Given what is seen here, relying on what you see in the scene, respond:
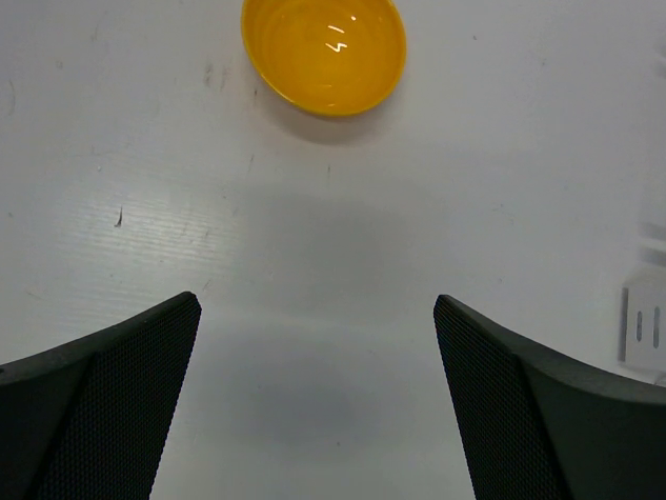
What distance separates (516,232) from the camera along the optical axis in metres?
0.389

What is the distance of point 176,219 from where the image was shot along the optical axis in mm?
309

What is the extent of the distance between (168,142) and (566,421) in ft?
1.034

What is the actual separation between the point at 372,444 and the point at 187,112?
0.995ft

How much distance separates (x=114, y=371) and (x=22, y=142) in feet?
0.908

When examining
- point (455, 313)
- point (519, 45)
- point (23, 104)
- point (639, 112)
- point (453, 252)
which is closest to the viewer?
point (455, 313)

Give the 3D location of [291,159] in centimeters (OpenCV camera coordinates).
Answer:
(-3.4, -7.4, 33.7)

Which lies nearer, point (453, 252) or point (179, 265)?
point (179, 265)

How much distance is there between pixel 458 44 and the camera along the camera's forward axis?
0.390m

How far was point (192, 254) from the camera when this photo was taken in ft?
1.016

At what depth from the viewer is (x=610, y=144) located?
43.1cm

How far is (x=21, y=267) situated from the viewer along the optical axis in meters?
0.279

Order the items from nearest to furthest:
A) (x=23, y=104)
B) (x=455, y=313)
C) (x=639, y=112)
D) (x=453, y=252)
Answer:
(x=455, y=313) → (x=23, y=104) → (x=453, y=252) → (x=639, y=112)

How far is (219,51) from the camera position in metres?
0.329

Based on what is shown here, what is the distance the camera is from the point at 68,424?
3.02 inches

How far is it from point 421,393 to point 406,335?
0.051 m

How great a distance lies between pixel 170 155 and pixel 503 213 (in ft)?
0.971

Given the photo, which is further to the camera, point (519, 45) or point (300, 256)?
point (519, 45)

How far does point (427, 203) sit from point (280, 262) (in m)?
0.141

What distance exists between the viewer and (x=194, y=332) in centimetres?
14.5

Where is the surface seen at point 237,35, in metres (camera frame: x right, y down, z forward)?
(-0.078, -0.175, 0.334)

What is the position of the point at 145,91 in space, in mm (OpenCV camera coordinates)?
(-143, -121, 311)

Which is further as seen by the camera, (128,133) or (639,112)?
(639,112)
